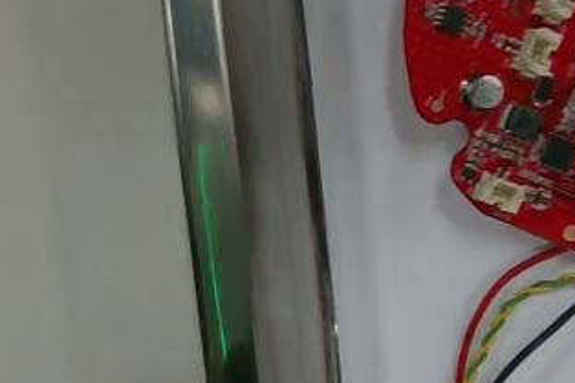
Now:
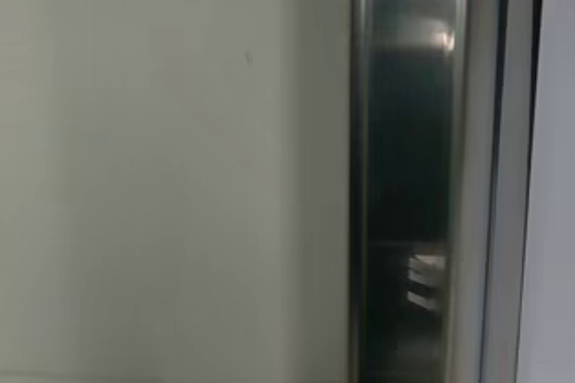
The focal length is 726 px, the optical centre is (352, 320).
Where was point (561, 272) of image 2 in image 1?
[354, 290]
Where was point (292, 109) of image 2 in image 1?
[186, 208]
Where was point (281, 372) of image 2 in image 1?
[197, 370]
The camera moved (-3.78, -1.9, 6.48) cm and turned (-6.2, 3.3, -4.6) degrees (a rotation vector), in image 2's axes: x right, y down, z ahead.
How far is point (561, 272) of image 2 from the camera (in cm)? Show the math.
In image 1: (354, 290)
Lens distortion: small
Corrected for the turn = (354, 290) rotated by (6.2, -3.3, 4.6) degrees = (318, 209)
Shift in x = 318 - 561 = -243 px
Pixels from centre = 318 - 352 = -34 px
Depth = (focal length * move right - pixels from centre * move ahead) / shift = (726 * (-3.78) - (-34) * 6.48) / (-243) = (-2744.28 - (-220.32)) / (-243) = -2523.96 / (-243) = 10.4 cm
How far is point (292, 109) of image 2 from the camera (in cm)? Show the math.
In image 1: (186, 208)
Lens distortion: small
Corrected for the turn = (186, 208) rotated by (6.2, -3.3, 4.6) degrees = (150, 108)
Shift in x = 150 - 292 = -142 px
Pixels from centre = 150 - 352 = -202 px
Depth = (focal length * move right - pixels from centre * move ahead) / shift = (726 * (-3.78) - (-202) * 6.48) / (-142) = (-2744.28 - (-1308.96)) / (-142) = -1435.32 / (-142) = 10.1 cm
